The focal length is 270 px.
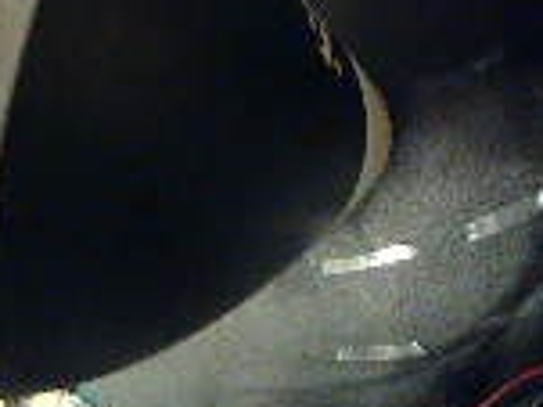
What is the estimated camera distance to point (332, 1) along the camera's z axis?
0.14 m

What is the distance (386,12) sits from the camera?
0.13m

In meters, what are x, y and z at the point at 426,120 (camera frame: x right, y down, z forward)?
(0.081, -0.033, 0.134)

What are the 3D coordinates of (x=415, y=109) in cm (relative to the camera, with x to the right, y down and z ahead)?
(7.7, -3.9, 13.5)

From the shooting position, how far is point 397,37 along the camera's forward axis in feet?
0.42

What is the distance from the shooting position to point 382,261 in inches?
6.16

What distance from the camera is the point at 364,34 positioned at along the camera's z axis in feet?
0.44

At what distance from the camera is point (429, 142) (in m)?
0.14

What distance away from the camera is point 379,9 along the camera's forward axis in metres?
0.13

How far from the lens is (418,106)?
0.440ft

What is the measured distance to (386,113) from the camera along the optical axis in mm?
137
